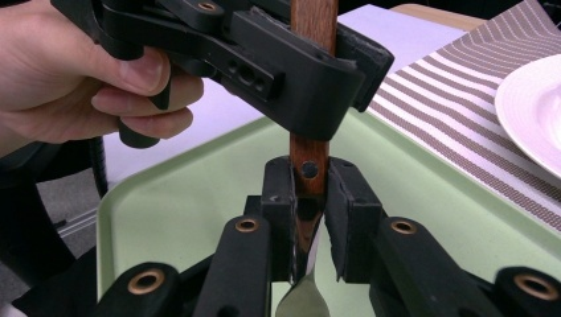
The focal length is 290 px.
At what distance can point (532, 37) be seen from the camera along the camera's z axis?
0.363 metres

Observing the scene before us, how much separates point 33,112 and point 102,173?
0.565 feet

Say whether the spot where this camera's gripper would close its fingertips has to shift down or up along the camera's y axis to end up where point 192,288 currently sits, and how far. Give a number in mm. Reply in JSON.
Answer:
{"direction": "down", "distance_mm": 22}

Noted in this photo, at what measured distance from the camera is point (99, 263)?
0.210m

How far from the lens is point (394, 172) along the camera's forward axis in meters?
0.239

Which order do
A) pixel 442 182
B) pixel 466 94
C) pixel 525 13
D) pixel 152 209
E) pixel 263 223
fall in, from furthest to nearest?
pixel 525 13
pixel 466 94
pixel 152 209
pixel 442 182
pixel 263 223

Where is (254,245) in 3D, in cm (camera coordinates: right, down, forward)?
(-0.5, 1.8, 6.1)

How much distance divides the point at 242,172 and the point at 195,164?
0.054 meters

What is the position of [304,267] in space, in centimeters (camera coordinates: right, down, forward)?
(0.8, 3.5, 9.1)

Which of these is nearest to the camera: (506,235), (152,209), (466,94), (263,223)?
(263,223)

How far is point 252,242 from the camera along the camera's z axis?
62 mm

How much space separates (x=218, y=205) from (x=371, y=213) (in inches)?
7.66

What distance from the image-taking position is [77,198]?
4.275 feet

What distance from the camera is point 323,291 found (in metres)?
0.182

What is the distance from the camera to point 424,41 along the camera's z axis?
399 millimetres

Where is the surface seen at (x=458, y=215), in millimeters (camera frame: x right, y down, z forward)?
(126, 41, 201)

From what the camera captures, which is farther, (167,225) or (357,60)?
(167,225)

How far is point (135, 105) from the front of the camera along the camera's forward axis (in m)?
0.150

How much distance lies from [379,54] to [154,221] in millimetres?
224

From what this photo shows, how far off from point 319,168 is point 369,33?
437 millimetres

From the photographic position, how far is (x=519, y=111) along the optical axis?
0.227m

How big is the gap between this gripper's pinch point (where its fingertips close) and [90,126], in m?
0.139

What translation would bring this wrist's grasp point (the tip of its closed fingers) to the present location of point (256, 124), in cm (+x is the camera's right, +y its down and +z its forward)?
(-3.5, -4.3, 19.7)

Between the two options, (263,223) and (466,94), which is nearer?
(263,223)

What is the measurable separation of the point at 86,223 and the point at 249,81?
55.73 inches

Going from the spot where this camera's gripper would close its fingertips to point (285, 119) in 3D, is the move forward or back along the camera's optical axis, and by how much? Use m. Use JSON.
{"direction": "back", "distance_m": 0.029}

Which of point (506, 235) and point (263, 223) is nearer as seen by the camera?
point (263, 223)
